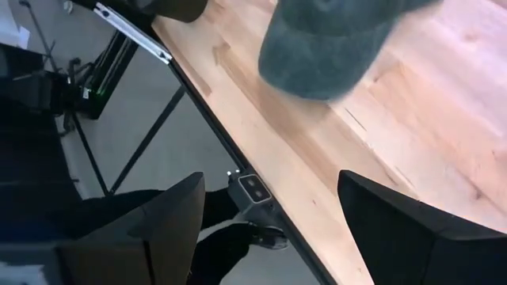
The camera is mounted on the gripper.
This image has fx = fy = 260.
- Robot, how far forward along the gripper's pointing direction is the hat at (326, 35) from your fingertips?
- About 21.9 cm.
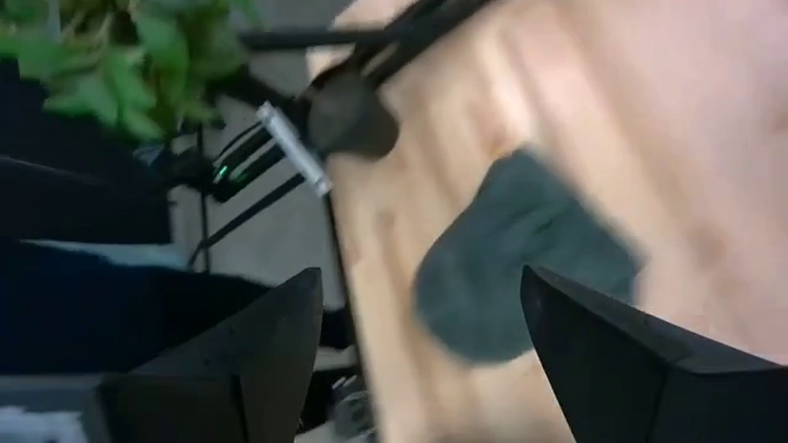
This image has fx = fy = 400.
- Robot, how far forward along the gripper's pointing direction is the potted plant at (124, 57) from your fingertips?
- About 15.4 cm.
